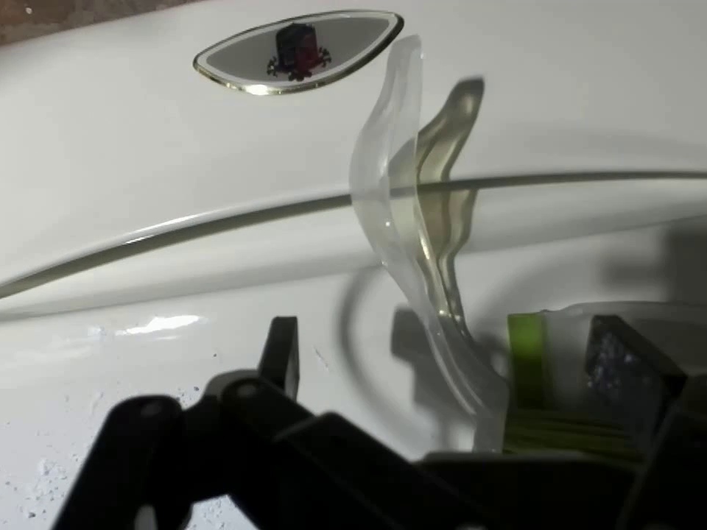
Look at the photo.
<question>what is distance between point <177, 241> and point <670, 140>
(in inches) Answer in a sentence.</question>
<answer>From point <177, 241> to point <670, 140> it is 8.3in.</answer>
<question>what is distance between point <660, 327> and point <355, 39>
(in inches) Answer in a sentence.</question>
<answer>From point <660, 327> to point <355, 39> it is 6.8in.</answer>
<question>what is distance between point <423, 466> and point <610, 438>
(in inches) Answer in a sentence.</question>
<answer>From point <423, 466> to point <610, 438> it is 5.5in.</answer>
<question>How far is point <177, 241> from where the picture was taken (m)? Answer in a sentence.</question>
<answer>Relative to the camera, point <177, 241> sits at a depth of 0.250m.</answer>
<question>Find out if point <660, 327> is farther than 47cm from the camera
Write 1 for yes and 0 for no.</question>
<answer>0</answer>
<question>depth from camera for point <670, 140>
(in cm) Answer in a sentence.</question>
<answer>Seen from the camera, point <670, 140> lies at a depth of 21.3cm.</answer>
